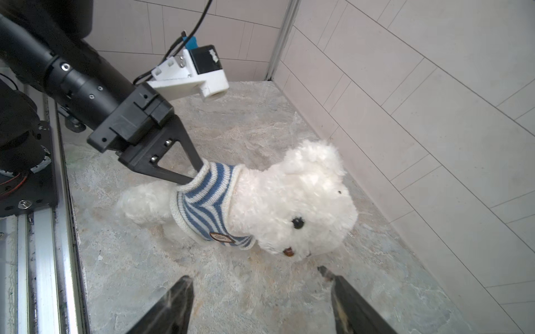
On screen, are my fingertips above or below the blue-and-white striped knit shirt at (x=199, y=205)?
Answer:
below
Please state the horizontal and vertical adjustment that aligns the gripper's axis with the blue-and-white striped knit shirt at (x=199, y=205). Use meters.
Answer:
0.068 meters to the left and 0.040 meters down
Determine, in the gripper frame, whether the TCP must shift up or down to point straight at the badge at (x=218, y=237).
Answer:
down
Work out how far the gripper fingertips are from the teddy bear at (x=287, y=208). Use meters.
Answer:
approximately 0.115 meters
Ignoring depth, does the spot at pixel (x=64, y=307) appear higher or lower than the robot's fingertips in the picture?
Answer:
lower
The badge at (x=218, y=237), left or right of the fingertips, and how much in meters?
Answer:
0.053 meters to the left
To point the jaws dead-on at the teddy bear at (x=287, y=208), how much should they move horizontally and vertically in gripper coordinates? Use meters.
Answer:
0.034 meters to the right and 0.029 meters down
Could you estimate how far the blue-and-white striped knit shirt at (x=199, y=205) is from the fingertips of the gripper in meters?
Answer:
approximately 0.150 meters
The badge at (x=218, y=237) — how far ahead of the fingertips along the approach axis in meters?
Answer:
approximately 0.142 meters
